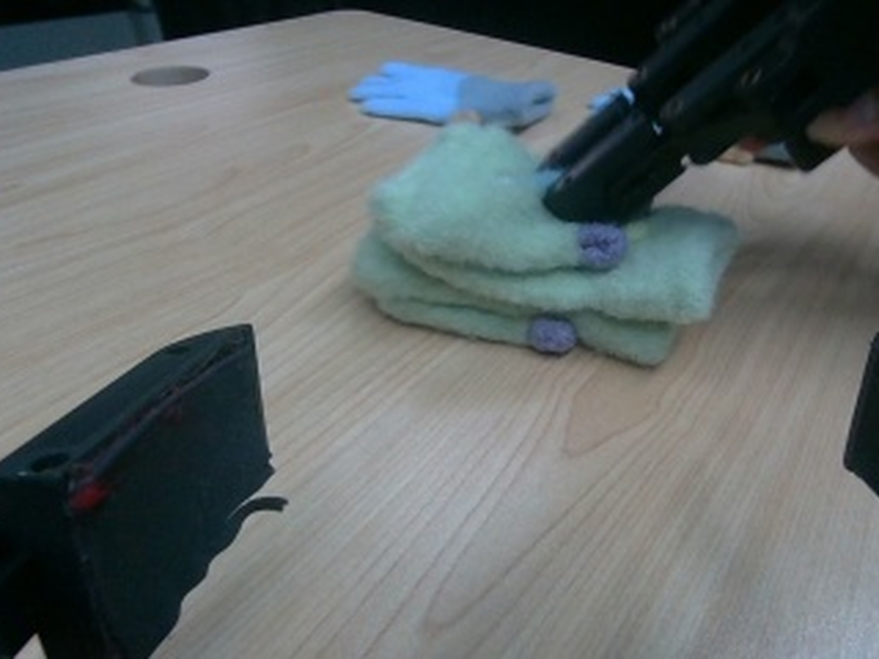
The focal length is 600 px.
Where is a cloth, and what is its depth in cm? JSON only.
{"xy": [416, 91], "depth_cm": 37.6}
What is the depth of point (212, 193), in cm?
27.4
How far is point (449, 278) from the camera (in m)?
0.187
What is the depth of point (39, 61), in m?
1.386
